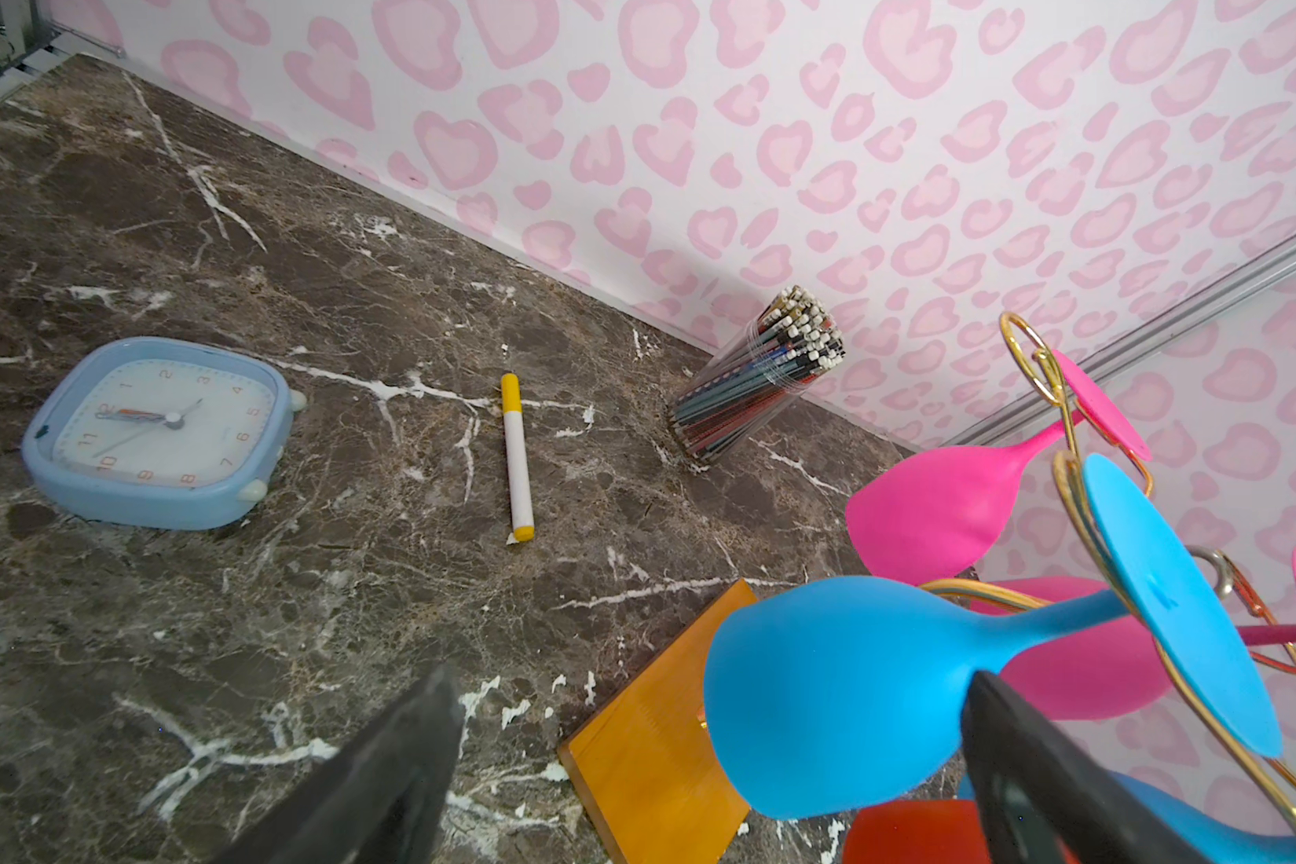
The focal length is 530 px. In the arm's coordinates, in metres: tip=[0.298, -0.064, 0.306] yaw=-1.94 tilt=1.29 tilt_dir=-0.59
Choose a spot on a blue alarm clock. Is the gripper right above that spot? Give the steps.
Blue alarm clock: at (160, 433)
Going straight down, the gripper lands at: (342, 853)
Offset right in the picture: about -0.158 m
Offset up in the picture: about 0.152 m
Picture right, in the arm's axes = (cos(yaw), sin(yaw)) = (cos(-1.94), sin(-1.94)) = (-0.361, -0.933)
Picture up, in the arm's axes = (-sin(yaw), cos(yaw)) = (0.933, -0.361)
Move = offset right * picture right + offset up * picture up = -0.158 * (-0.361, -0.933) + 0.152 * (0.933, -0.361) = (0.199, 0.093) m
New position = tip + move = (0.298, -0.064) + (0.199, 0.093) = (0.497, 0.029) m
Length of the move = sqrt(0.199^2 + 0.093^2) = 0.220 m
Lined up (within 0.02 m)? 0.220 >= 0.02, so no
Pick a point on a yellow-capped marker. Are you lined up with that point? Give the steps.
Yellow-capped marker: at (514, 460)
Going straight down, the gripper lands at: (342, 853)
Offset right in the picture: about 0.025 m
Offset up in the picture: about 0.231 m
Picture right, in the arm's axes = (cos(yaw), sin(yaw)) = (cos(-1.94), sin(-1.94)) = (-0.361, -0.933)
Picture up, in the arm's axes = (-sin(yaw), cos(yaw)) = (0.933, -0.361)
Move = offset right * picture right + offset up * picture up = 0.025 * (-0.361, -0.933) + 0.231 * (0.933, -0.361) = (0.206, -0.107) m
New position = tip + move = (0.298, -0.064) + (0.206, -0.107) = (0.504, -0.171) m
Length of the move = sqrt(0.206^2 + (-0.107)^2) = 0.232 m
Lined up (within 0.02 m)? 0.232 >= 0.02, so no
